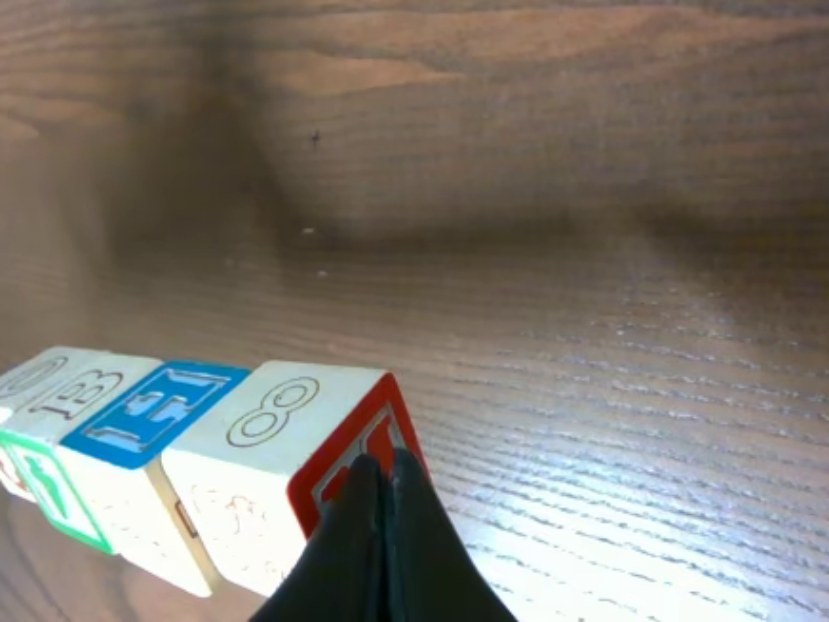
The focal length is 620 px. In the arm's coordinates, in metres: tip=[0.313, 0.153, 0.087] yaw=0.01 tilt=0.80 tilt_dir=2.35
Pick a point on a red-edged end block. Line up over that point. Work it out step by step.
Red-edged end block: pixel (274, 419)
Spot straight below the gripper: (568, 435)
Error right in the image ~ -0.018 m
Error up in the image ~ 0.012 m
Image right, in the arm's axes = (cos(yaw), sin(yaw)) = (cos(0.01), sin(0.01)) = (1.000, 0.010)
Image up, in the arm's axes = (-sin(yaw), cos(yaw)) = (-0.010, 1.000)
Move = error right * image right + error up * image up = -0.018 * (1.000, 0.010) + 0.012 * (-0.010, 1.000) = (-0.018, 0.012) m
Goal = tip + move = (0.313, 0.153) + (-0.018, 0.012) = (0.295, 0.165) m
Length of the move = sqrt((-0.018)**2 + 0.012**2) = 0.022 m
Lined up already (within 0.02 m)? 0.022 >= 0.02, so no
